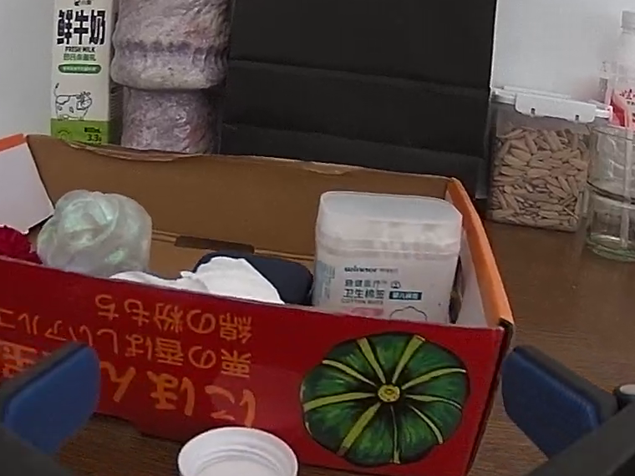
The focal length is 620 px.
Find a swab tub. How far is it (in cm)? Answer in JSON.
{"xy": [386, 255], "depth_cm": 27.3}
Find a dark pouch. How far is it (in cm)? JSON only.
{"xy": [294, 278], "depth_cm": 34.0}
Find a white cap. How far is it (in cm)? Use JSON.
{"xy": [237, 474], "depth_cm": 19.9}
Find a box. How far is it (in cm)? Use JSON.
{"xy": [169, 360], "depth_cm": 21.8}
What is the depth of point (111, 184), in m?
0.45
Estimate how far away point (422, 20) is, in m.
0.54
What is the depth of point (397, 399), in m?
0.21
